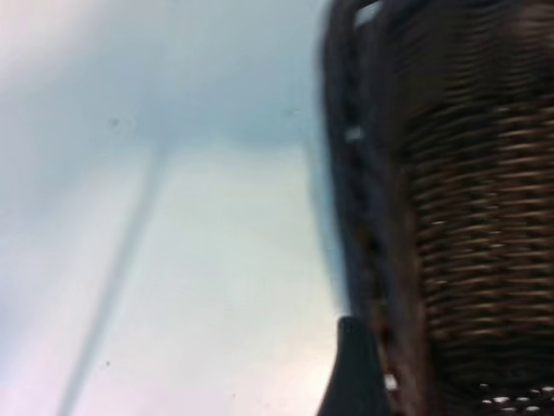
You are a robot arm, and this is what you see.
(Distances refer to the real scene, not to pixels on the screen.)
straight-line distance pixel x=272, y=47 to pixel x=483, y=291:
15 cm
estimated depth of pixel x=272, y=47:
20 cm
distance camera to pixel x=229, y=107:
20 cm
spatial distance pixel x=223, y=147 to pixel x=333, y=227:
6 cm
camera depth of pixel x=22, y=29:
21 cm
viewer distance to pixel x=333, y=227:
20 cm
camera range to pixel x=223, y=147:
21 cm
